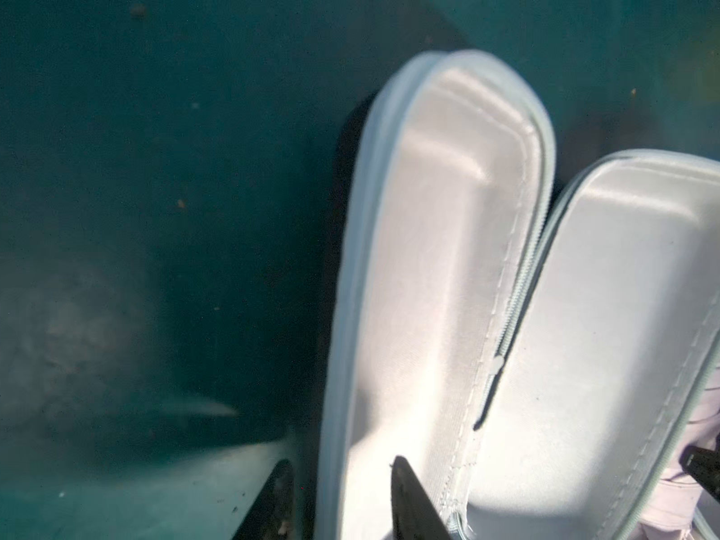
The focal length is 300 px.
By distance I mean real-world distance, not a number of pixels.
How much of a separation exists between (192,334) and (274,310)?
0.077ft

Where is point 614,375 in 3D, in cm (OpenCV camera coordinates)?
(12.3, 4.8, 15.2)

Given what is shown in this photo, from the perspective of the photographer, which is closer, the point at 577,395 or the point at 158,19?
the point at 158,19

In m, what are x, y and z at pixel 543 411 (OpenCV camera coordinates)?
(0.090, 0.066, 0.153)

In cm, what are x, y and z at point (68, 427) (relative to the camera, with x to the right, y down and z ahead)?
(-7.7, 3.9, 7.3)

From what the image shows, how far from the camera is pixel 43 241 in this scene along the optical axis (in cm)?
6.2

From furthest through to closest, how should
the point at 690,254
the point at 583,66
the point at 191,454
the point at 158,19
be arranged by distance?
the point at 690,254
the point at 583,66
the point at 191,454
the point at 158,19

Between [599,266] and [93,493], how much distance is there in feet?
0.642

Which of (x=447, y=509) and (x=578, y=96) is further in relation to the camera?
(x=447, y=509)

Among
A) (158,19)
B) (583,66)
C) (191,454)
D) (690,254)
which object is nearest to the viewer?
(158,19)

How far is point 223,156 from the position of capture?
0.074m

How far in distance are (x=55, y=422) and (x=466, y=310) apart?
0.128 meters

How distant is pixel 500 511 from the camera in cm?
15.6

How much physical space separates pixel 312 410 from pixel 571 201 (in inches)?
4.77

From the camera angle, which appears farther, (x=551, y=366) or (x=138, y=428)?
(x=551, y=366)

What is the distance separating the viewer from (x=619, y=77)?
0.125m

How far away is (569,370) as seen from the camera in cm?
14.8

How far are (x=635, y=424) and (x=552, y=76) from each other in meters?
0.159

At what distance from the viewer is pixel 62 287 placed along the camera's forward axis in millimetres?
65

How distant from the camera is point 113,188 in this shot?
65mm

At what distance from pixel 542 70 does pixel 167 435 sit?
16.1 centimetres

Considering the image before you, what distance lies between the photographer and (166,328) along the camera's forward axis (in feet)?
0.255

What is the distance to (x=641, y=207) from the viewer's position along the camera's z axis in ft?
0.433
